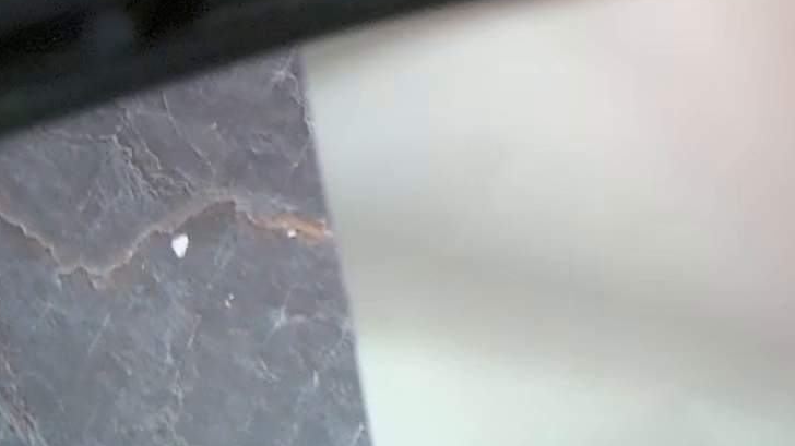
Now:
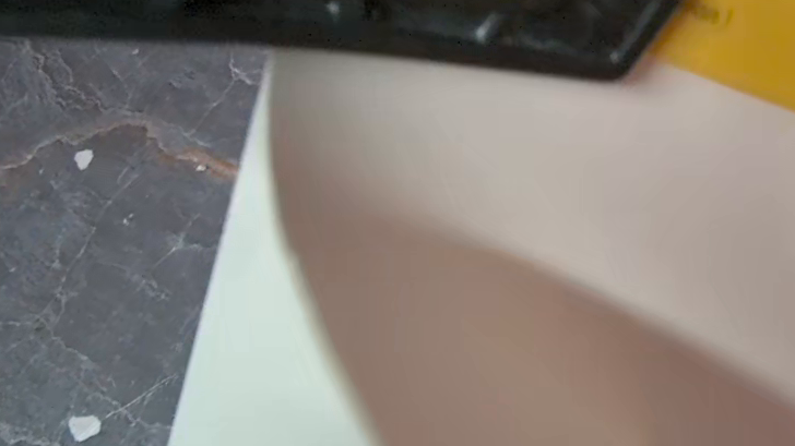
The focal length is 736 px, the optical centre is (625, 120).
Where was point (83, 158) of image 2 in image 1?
[180, 245]
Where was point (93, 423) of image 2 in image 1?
out of view
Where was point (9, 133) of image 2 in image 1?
[109, 233]
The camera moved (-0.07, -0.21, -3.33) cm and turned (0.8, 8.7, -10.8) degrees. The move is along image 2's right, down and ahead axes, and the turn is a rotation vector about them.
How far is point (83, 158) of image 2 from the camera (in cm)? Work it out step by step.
Match in image 1: (180, 245)
Lens distortion: small
Corrected for the turn = (180, 245) rotated by (-0.8, -8.7, 10.8) degrees = (-9, 164)
Disparity in x = -9 - 83 = -92 px
Pixels from centre = -9 - 625 = -634 px
Depth = (focal length · move right - pixels from centre · move ahead) / disparity = (736 · (-0.07) - (-634) · (-3.33)) / (-92) = (-51.52 - 2111.22) / (-92) = -2162.74 / (-92) = 23.5 cm
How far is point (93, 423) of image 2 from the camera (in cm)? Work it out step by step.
Match in image 1: out of view, so can't triangulate
Depth ≈ 20.5 cm
